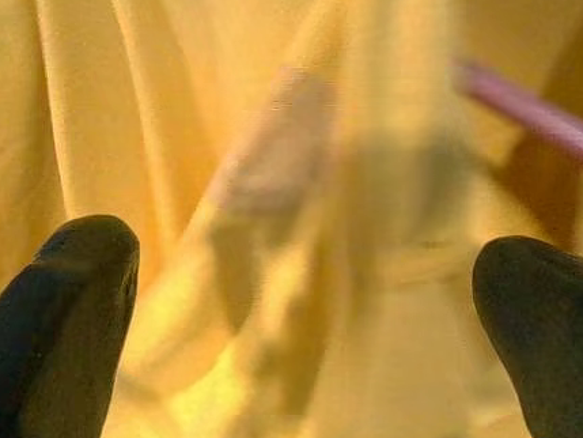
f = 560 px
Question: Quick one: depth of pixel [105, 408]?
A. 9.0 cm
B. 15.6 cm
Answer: A

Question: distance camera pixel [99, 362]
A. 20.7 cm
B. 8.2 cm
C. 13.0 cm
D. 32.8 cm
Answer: B

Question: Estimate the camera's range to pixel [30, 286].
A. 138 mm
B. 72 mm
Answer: B

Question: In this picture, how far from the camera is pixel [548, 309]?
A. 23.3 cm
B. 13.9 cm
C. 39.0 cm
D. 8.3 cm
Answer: D

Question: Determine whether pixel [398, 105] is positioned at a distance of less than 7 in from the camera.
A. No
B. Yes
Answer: B

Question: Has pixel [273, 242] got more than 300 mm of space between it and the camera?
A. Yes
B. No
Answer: B

